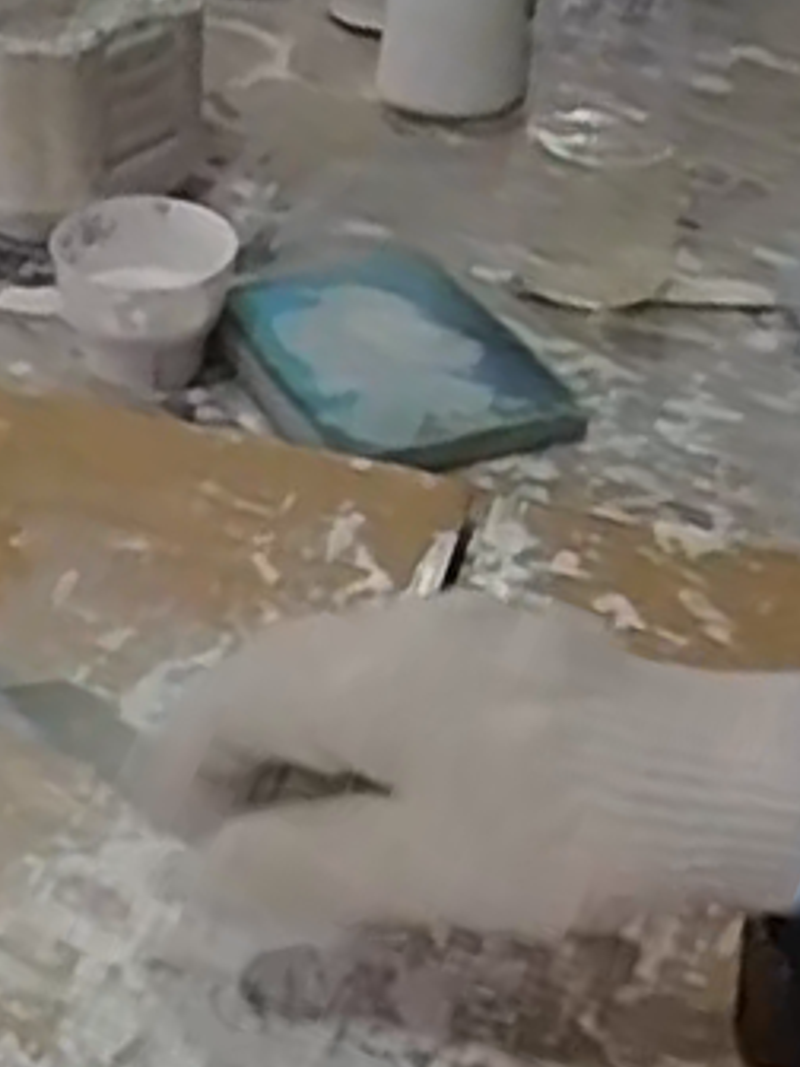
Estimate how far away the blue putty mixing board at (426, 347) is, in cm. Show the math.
Endpoints: (238, 374), (557, 374)
True span: about 11.3 cm
Span in the image = 557 - 238 = 319 px
Focal length: about 1890 px
Depth = focal length * true span / span in the image = 1890 * 11.3 / 319 = 66.9 cm
